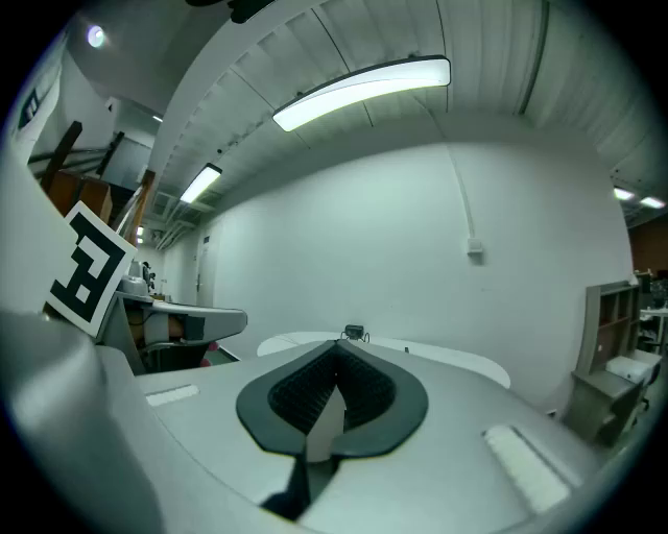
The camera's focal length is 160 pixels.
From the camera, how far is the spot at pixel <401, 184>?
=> 103.1 cm
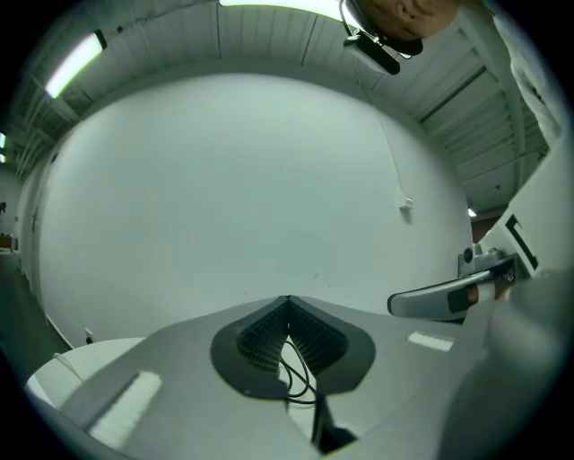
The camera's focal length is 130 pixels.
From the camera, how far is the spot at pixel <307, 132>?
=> 55.3 cm
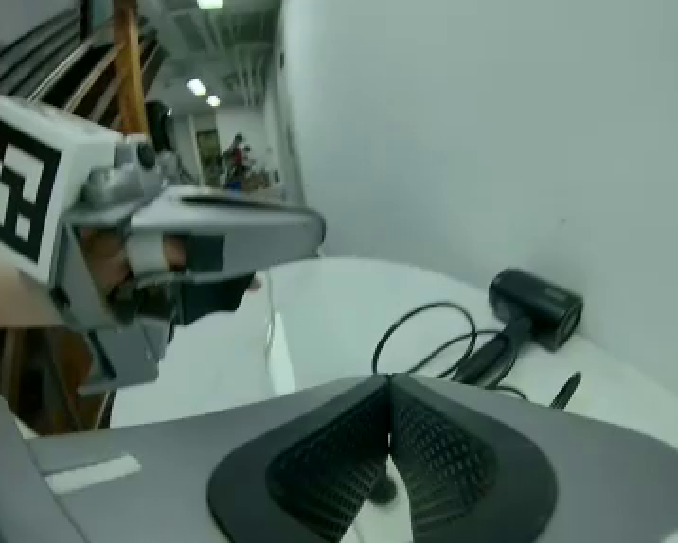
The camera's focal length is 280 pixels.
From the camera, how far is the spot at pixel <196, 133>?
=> 408.3 cm
